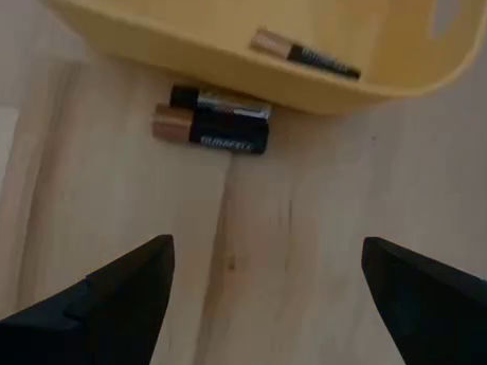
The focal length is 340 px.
- how much further forward from fingertips to the yellow tray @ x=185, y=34
In inches, please.
- 0.3 inches.
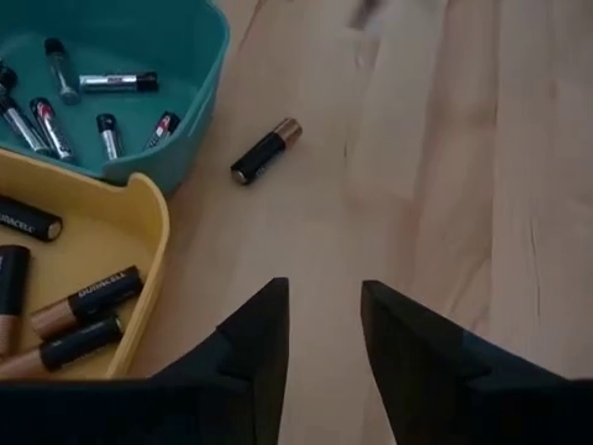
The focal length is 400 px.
- how much further forward from fingertips to the teal tray @ x=124, y=36
In inches, please.
- 6.3 inches.
